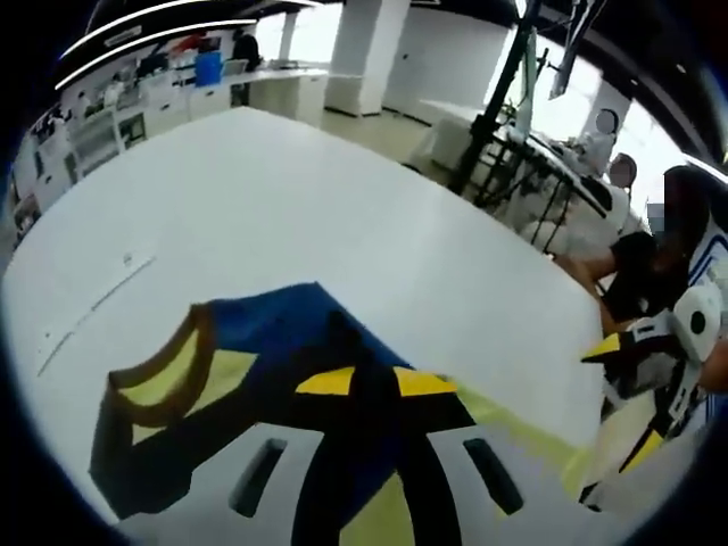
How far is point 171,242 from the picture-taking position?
0.691 feet

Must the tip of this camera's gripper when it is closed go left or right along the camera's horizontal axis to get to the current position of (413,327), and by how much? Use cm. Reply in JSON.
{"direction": "right", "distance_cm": 3.9}

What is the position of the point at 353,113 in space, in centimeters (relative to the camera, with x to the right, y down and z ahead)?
(-33.1, -249.5, 333.2)

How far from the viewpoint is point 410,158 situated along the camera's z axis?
8.063ft

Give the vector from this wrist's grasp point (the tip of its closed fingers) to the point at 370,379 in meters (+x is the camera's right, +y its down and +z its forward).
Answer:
(0.000, 0.030, 0.036)

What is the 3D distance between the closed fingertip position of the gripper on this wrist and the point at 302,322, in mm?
86

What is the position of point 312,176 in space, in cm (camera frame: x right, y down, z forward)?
(-9.6, -14.2, 35.1)

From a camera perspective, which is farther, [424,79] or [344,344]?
[424,79]

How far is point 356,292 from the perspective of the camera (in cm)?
22.8

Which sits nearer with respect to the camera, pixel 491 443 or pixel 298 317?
pixel 491 443

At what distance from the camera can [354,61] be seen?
109.81 inches

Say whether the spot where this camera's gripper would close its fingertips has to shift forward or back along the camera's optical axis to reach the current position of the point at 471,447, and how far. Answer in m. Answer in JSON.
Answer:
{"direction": "back", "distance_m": 0.070}

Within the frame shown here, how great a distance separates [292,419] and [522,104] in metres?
0.580

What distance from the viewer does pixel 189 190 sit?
27.8 cm

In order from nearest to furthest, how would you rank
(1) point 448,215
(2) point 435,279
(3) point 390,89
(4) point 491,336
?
(4) point 491,336
(2) point 435,279
(1) point 448,215
(3) point 390,89

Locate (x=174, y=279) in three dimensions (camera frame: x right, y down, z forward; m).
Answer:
(-0.203, 0.012, 0.185)

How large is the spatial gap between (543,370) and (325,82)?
313.4 cm

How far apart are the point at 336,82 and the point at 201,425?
14.203ft

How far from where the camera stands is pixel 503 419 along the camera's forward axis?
0.164 metres

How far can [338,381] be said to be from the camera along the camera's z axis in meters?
0.095

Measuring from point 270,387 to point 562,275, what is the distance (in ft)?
1.496

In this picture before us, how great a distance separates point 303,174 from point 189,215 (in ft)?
0.613

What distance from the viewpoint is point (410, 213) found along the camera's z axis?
338 mm

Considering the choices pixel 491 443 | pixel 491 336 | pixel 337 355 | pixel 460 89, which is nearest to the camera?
pixel 491 443

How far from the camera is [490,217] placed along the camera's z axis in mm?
390

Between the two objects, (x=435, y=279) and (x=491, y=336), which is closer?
(x=491, y=336)

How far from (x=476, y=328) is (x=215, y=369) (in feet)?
0.792
